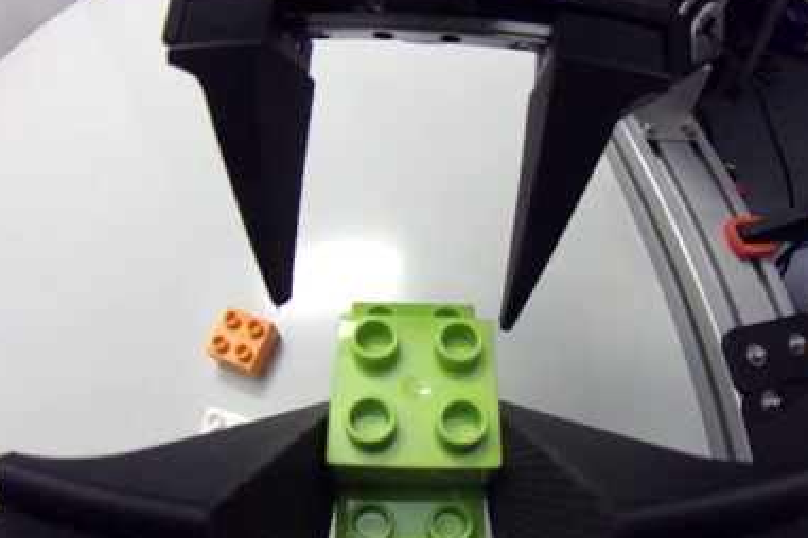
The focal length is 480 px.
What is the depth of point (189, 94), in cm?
40.5
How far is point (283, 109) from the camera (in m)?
0.130
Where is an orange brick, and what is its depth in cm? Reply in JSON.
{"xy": [244, 339], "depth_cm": 26.2}
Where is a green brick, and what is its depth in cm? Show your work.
Position in the image: (414, 422)
Opposite edges: (413, 314), (413, 486)
Span in the image = 486 − 314 = 172 px
Physical span ≈ 3.4 cm
Distance = focal length × physical span / span in the image = 480 × 3.4 / 172 = 9.5 cm
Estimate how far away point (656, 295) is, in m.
0.294
